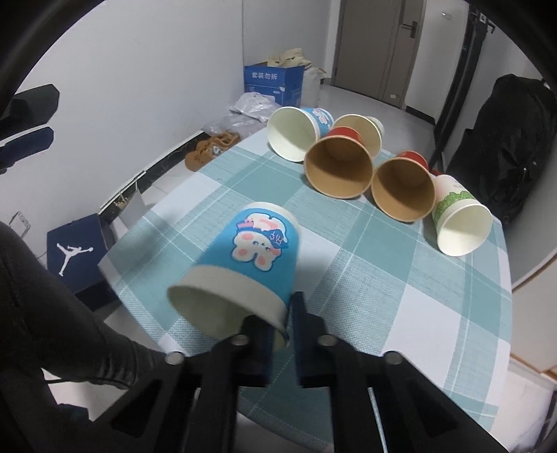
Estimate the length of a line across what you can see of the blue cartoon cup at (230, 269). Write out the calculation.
Real size: about 5.5 cm
Edges: (192, 265), (294, 278)
Size in pixels = sqrt((294 - 192)^2 + (278 - 265)^2) = 103 px
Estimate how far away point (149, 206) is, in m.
0.755
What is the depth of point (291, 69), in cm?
87.9
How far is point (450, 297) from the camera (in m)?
0.155
